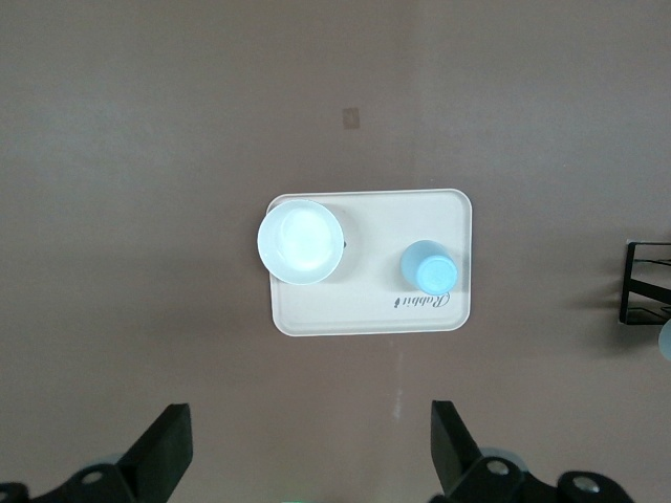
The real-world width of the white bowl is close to 12.1 centimeters.
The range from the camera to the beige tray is 63.4 centimeters.
